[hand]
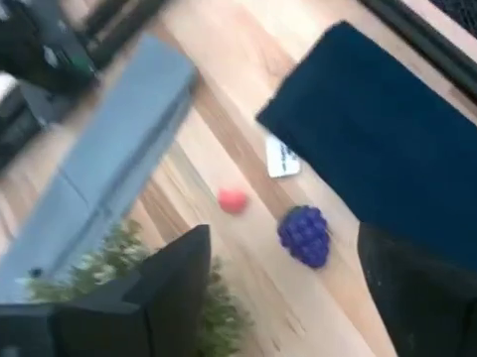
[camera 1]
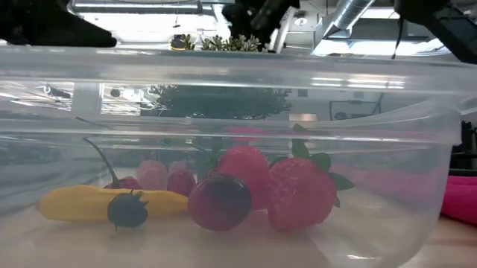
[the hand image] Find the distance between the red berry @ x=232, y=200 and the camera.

35.9 cm.

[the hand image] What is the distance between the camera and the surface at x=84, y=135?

47.6 cm.

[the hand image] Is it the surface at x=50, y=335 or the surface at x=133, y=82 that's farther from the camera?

The surface at x=133, y=82.

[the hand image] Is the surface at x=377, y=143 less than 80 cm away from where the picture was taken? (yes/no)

Yes.

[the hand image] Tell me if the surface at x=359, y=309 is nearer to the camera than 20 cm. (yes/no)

No.

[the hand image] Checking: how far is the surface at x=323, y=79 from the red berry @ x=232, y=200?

16.7 cm.

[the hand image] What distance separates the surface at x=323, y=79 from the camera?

35.2 cm.

